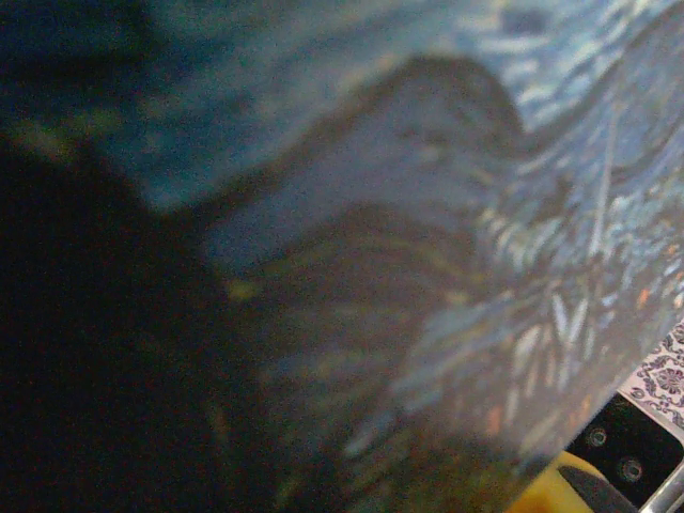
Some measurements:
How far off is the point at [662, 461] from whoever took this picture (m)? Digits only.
0.158
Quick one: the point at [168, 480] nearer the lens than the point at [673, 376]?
yes
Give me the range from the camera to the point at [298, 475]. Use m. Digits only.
0.031
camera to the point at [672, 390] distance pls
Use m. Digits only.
0.502
